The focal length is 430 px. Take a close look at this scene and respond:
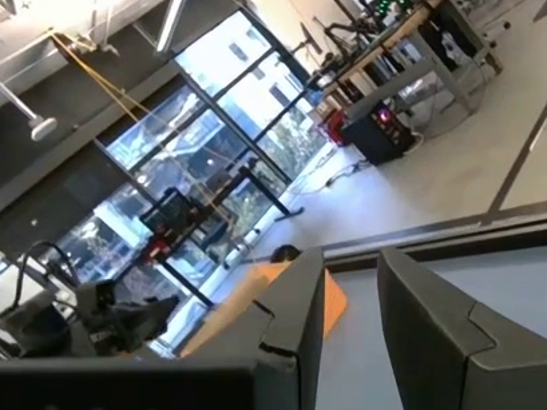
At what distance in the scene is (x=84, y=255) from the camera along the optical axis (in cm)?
475.6

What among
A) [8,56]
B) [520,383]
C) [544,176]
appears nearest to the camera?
[520,383]

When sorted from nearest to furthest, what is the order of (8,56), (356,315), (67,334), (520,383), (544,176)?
1. (520,383)
2. (356,315)
3. (67,334)
4. (544,176)
5. (8,56)

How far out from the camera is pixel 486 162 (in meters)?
2.493

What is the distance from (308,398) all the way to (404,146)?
12.898ft

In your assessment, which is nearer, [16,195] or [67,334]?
[67,334]

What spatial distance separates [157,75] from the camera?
4997 millimetres

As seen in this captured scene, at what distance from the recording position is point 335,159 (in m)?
5.324

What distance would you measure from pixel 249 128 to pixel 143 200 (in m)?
1.433

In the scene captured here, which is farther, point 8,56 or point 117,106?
point 117,106

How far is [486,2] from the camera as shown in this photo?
4.566 m

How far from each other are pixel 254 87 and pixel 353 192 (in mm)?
1979

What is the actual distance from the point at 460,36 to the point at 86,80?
3814mm

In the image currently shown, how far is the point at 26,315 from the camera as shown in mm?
610

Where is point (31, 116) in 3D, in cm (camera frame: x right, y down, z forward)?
(-243.3, -89.9, 464.5)

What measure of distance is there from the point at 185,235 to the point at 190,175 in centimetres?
69.7

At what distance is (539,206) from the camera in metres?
1.803

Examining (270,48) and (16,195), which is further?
(270,48)

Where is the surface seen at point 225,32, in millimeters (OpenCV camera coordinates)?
(-549, -2022, 5134)

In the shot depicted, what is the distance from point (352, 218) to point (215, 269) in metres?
1.905

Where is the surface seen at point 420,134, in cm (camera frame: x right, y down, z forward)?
(131.4, -63.3, 374.5)

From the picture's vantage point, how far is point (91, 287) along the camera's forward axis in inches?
25.26

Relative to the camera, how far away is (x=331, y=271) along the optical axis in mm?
654
